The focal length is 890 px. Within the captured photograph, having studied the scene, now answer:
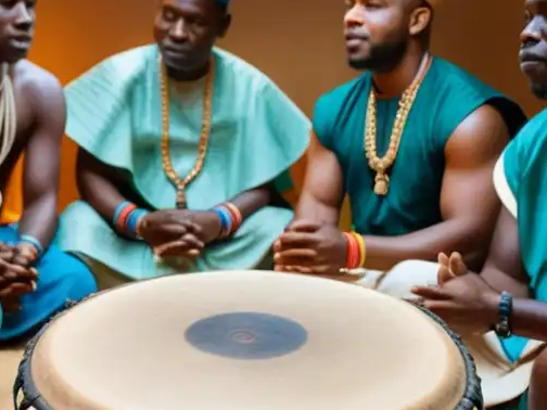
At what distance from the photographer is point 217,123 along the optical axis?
12.3 ft

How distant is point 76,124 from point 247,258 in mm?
892

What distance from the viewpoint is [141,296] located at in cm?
196

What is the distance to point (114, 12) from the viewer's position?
4.34 metres

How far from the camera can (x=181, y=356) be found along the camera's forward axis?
168 centimetres

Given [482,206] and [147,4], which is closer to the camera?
[482,206]

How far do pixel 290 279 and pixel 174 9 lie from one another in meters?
1.76

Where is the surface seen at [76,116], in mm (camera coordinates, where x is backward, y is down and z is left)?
(-3637, -364, 816)

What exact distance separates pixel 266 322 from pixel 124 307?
309mm

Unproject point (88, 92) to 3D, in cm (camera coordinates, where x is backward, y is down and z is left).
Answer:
(-368, -47, 78)

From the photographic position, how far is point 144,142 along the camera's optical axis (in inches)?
146

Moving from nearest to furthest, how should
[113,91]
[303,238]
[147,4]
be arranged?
[303,238] → [113,91] → [147,4]

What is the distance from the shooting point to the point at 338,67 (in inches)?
176

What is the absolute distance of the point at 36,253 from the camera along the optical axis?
3176mm

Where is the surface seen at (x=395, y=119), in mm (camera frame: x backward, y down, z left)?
(-3381, -321, -456)

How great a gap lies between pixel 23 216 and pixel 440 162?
5.20 feet

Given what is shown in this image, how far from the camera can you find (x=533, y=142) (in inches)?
109

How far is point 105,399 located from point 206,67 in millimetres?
2413

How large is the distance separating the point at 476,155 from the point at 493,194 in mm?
153

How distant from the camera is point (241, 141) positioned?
12.4ft

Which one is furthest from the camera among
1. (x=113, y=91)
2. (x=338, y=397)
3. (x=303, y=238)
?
(x=113, y=91)

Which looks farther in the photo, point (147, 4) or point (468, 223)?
point (147, 4)

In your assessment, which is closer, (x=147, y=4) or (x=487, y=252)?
(x=487, y=252)
